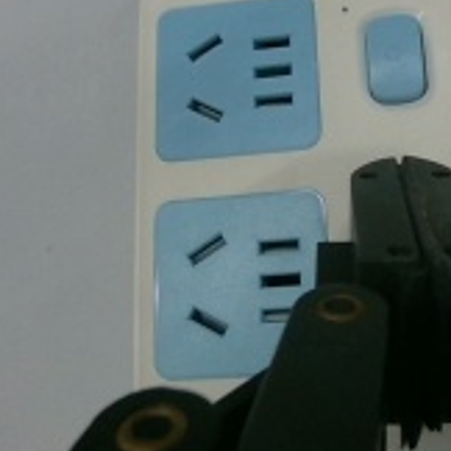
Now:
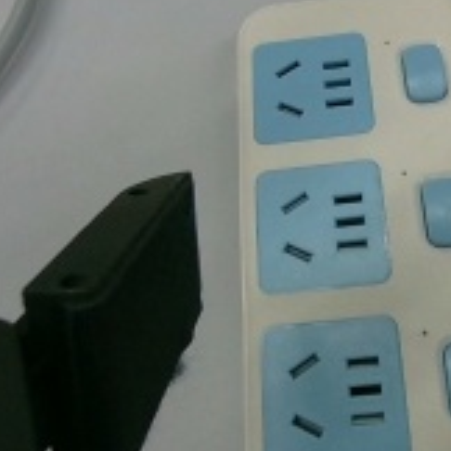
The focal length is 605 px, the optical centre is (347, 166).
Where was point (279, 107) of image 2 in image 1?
[191, 105]
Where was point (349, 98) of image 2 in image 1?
[287, 95]
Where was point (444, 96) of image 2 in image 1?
[421, 94]
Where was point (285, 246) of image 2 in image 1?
[191, 312]
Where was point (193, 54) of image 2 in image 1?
[105, 8]
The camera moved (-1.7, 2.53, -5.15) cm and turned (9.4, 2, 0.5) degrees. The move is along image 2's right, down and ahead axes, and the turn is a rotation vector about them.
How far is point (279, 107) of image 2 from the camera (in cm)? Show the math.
In image 1: (191, 105)
Lens distortion: small
Corrected for the turn = (191, 105) rotated by (-9.4, -2, -0.5) degrees = (169, 206)
Shift in x = 169 - 279 = -110 px
Pixels from centre = 169 - 347 = -178 px
Depth = (focal length · move right - pixels from centre · move ahead) / shift = (605 · (-1.7) - (-178) · (-5.15)) / (-110) = (-1028.5 - 916.7) / (-110) = -1945.2 / (-110) = 17.7 cm
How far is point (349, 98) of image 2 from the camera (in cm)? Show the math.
In image 1: (287, 95)
Lens distortion: small
Corrected for the turn = (287, 95) rotated by (-9.4, -2, -0.5) degrees = (266, 195)
Shift in y = 195 - 98 = 97 px
Pixels from centre = 195 - 166 = 29 px
Depth = (focal length · move down - pixels from centre · move ahead) / shift = (605 · 2.53 - 29 · (-5.15)) / 97 = (1530.65 - (-149.35)) / 97 = 1680 / 97 = 17.3 cm
